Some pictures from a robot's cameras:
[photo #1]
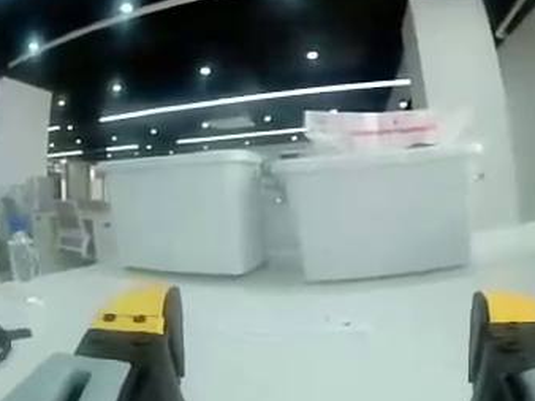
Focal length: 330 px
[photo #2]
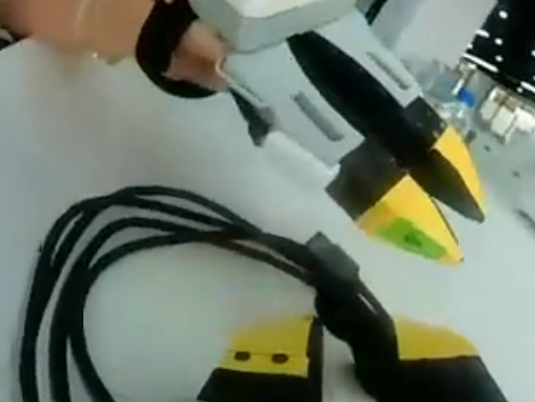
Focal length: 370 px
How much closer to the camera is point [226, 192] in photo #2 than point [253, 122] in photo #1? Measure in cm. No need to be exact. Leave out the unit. 502
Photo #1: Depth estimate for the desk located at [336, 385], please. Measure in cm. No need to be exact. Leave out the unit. 27
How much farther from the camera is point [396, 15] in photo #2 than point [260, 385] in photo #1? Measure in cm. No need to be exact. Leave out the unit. 393
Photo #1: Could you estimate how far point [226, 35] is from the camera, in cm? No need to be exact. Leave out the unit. 356
